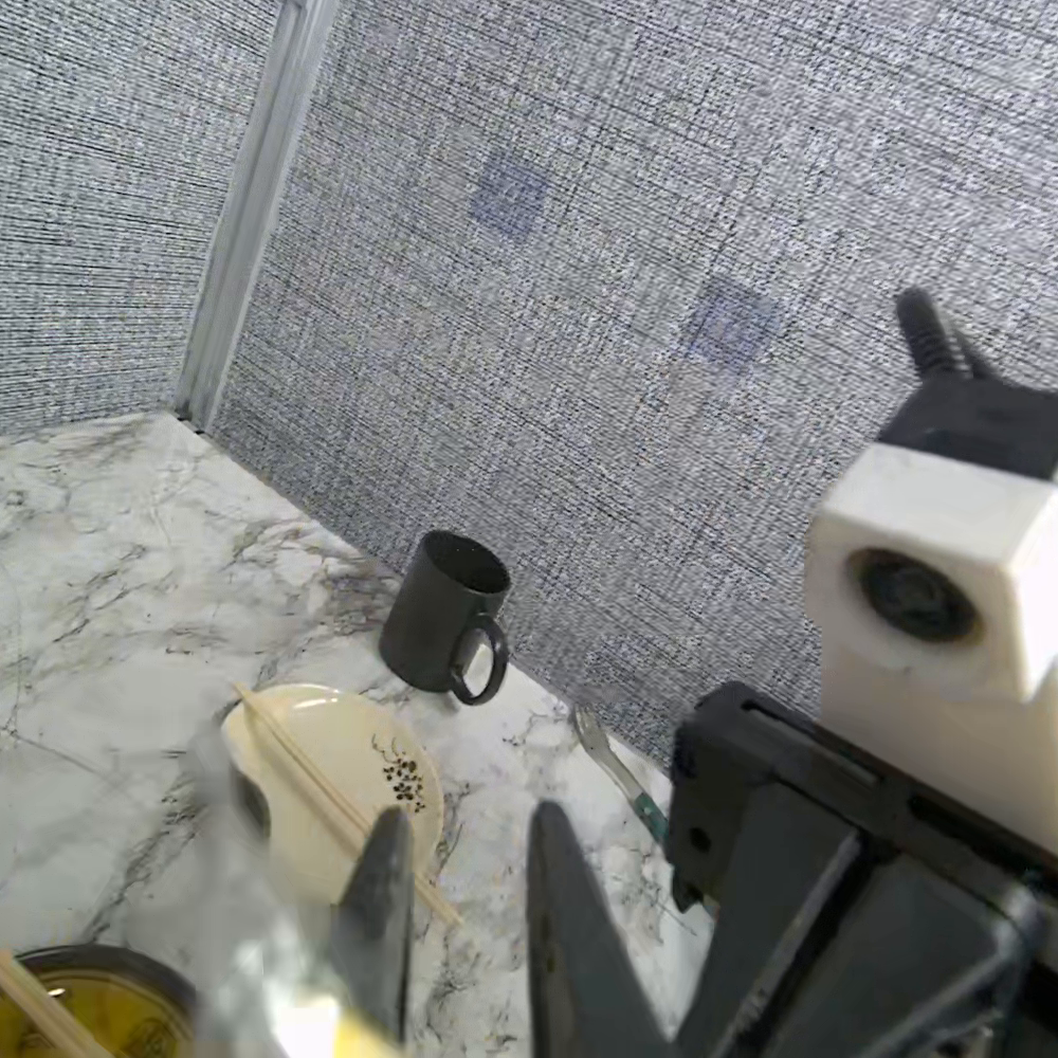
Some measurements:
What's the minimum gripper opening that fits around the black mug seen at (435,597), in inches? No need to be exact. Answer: It measures about 3 in.
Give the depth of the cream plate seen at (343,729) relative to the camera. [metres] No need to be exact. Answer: 0.48 m or so.
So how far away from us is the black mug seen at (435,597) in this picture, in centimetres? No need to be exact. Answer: About 54 cm from the camera.
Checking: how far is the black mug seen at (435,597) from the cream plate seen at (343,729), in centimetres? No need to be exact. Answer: 11 cm or so.
